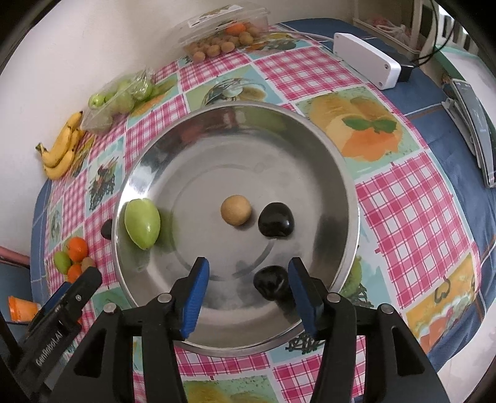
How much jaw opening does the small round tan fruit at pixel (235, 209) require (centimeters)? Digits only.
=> 2.5
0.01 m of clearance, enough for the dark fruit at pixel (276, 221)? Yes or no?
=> No
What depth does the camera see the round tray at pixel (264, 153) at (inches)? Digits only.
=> 7.1
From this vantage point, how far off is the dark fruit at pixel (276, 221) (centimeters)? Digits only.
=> 13.9
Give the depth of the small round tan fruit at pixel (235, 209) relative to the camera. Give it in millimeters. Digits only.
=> 151
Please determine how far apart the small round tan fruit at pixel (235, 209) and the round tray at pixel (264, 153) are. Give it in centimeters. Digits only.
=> 6.9
